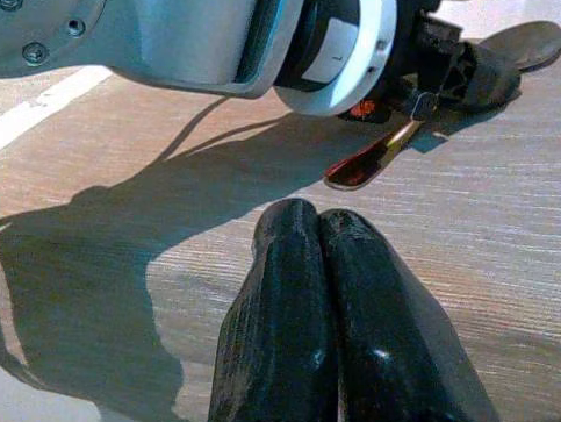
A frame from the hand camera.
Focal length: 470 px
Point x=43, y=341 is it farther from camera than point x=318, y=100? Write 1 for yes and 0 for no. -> 1
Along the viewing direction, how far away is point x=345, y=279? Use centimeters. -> 7.1 centimetres, roughly.
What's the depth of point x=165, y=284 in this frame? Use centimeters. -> I'd say 17.6 centimetres.
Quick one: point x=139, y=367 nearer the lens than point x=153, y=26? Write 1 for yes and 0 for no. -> 0
